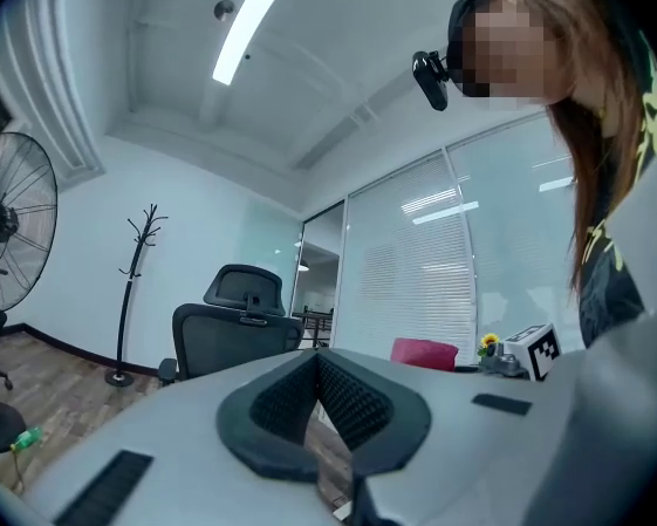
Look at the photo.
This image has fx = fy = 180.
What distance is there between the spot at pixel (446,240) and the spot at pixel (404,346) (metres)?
Roughly 1.14 m.

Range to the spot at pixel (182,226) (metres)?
Roughly 1.57 m.

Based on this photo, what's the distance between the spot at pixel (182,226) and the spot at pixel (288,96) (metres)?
Roughly 2.11 m.

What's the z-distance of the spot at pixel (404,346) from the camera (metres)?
Roughly 0.22 m.

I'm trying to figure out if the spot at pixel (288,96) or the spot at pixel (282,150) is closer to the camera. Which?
The spot at pixel (288,96).

